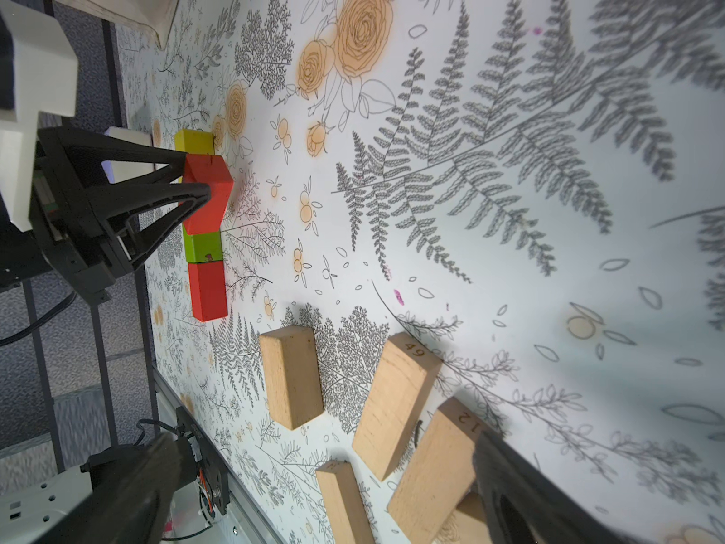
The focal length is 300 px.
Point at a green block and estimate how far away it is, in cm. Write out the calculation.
Pixel: (204, 250)
Edge pixels: (183, 245), (220, 241)
Size in pixels = √((220 − 183)² + (245 − 241)²) = 37 px
Physical size ≈ 3.7 cm
Depth = focal length × physical size / size in pixels = 300 × 3.7 / 37 = 30.0 cm
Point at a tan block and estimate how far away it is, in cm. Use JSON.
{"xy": [409, 365], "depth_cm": 14.3}
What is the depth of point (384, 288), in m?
0.167
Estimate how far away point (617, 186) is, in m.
0.094
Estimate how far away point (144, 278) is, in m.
0.673
